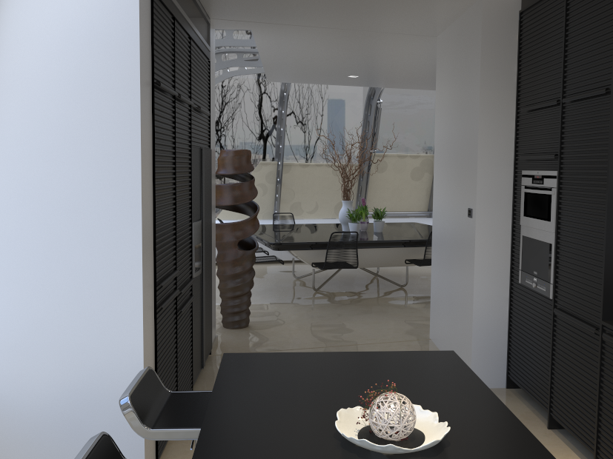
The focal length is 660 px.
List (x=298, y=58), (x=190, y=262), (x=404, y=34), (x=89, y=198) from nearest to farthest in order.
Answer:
(x=89, y=198)
(x=190, y=262)
(x=404, y=34)
(x=298, y=58)

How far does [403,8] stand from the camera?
5080 mm

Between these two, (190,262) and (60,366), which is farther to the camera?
(190,262)

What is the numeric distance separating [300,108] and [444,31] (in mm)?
5455

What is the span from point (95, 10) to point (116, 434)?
207 centimetres

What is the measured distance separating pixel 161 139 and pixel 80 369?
1285 millimetres

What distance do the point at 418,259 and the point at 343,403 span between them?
257 inches

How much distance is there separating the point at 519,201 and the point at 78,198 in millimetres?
3039

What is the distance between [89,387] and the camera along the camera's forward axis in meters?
3.31

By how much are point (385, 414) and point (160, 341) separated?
1.93m

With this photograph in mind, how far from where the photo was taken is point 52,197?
3215mm

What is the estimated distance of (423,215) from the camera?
40.6ft

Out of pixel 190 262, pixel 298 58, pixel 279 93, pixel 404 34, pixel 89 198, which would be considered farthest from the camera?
pixel 279 93

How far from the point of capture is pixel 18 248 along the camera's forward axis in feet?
10.6

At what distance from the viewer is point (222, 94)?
1071 cm

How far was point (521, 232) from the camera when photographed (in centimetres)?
464

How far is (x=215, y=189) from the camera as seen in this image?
613cm

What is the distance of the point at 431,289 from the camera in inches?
250

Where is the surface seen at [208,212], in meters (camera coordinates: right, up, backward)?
(-0.82, 0.14, -5.54)

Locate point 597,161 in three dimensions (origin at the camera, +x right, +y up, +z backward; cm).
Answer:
(159, 37, -354)

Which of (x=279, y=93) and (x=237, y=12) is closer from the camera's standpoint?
(x=237, y=12)

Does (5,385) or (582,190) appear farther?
(582,190)

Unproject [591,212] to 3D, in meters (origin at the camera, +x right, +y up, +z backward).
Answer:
(1.59, 0.09, -3.61)
